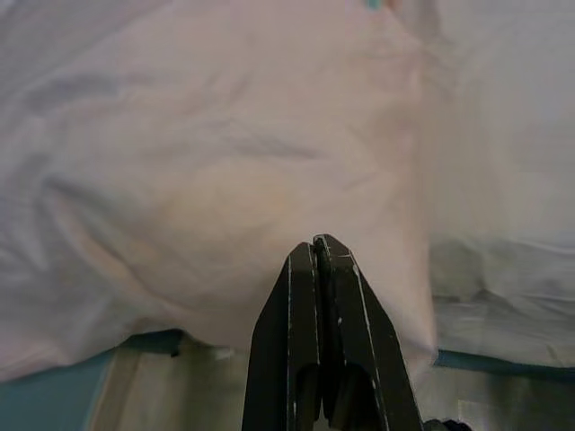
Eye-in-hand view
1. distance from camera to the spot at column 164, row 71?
I'd estimate 200 mm.
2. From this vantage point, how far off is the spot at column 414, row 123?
Roughly 229 mm from the viewpoint.
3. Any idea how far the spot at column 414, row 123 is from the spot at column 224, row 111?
approx 118 mm
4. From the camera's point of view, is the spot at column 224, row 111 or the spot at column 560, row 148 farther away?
That would be the spot at column 560, row 148.
